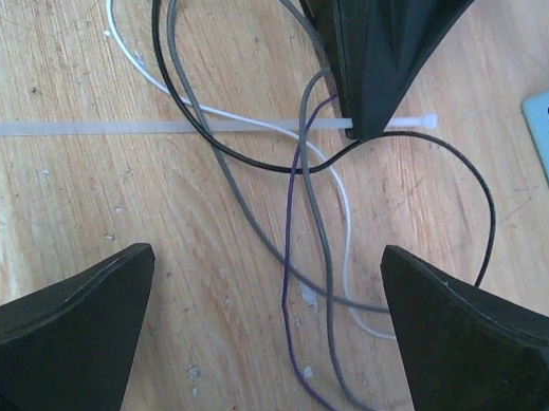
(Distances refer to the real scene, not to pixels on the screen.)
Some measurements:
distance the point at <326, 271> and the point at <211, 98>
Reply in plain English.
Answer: It comes to 9.9 centimetres.
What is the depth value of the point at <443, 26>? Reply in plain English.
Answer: It's 18.9 centimetres away.
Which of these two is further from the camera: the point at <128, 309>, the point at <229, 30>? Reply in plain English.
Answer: It would be the point at <229, 30>.
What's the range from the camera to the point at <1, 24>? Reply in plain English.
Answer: 15.2 centimetres or so.
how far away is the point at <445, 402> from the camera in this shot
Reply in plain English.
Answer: Estimated at 9.5 centimetres.
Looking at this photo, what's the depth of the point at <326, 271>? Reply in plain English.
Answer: I'd estimate 20.5 centimetres.
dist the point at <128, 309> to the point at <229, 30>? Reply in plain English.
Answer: Just about 14.0 centimetres.
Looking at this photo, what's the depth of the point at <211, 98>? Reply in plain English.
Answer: The camera is 19.0 centimetres from the point at <211, 98>.
